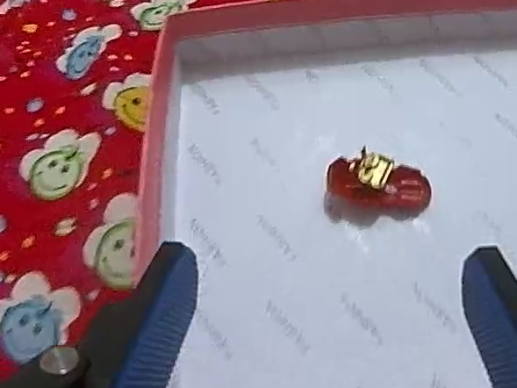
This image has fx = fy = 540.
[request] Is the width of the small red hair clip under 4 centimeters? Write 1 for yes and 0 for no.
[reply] 1
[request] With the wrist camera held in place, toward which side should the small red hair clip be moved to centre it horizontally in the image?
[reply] Left
